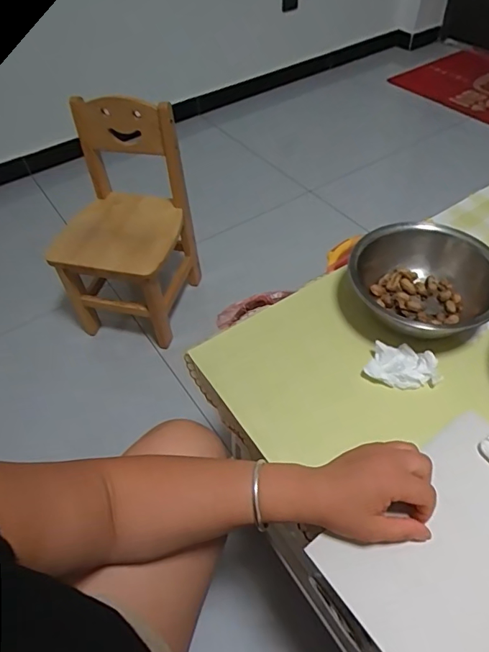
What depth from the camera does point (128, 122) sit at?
0.981 metres

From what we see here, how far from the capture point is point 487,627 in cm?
39.2

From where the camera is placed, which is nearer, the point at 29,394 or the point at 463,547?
the point at 463,547

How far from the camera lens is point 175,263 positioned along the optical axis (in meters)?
1.282

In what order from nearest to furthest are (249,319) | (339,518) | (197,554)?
(339,518), (197,554), (249,319)

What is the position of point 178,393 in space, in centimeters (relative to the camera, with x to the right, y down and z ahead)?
(-18.1, 18.5, 126.0)

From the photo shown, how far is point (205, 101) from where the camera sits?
6.209 feet

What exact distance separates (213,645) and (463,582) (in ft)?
1.948

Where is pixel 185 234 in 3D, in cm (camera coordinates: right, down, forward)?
(-16.0, -24.7, 123.1)

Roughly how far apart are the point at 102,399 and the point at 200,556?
87.1 cm

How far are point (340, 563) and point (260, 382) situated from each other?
229 millimetres

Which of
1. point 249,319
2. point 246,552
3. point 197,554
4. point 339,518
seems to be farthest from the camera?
point 246,552

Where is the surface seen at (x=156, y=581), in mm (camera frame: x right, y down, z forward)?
(-91, 264, 472)

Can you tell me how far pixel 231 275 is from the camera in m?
1.359

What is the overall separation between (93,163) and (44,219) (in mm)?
424

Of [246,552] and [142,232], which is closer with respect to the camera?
[246,552]

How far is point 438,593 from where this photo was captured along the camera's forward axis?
407mm

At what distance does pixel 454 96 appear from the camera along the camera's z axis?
2.163 m

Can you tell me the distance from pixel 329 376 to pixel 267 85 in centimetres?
174.5

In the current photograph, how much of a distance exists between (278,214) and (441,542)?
48.41 inches

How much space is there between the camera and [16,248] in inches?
52.03

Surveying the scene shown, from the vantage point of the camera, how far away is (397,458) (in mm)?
430

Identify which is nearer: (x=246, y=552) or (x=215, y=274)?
(x=246, y=552)
